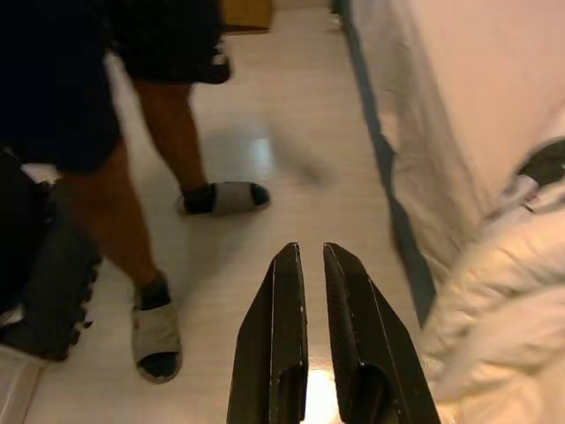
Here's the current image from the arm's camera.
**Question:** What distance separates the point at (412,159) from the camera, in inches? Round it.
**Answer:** About 27 in.

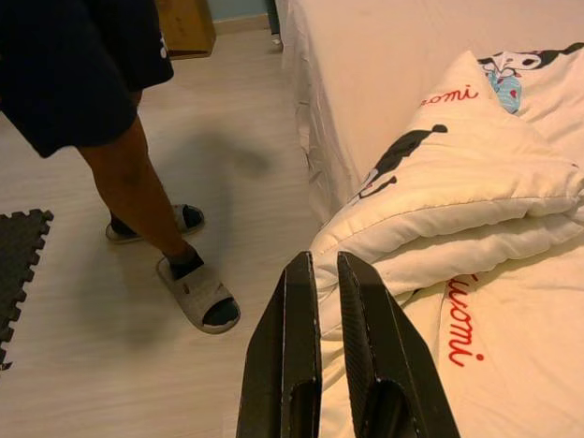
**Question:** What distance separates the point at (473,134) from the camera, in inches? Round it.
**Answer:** About 19 in.

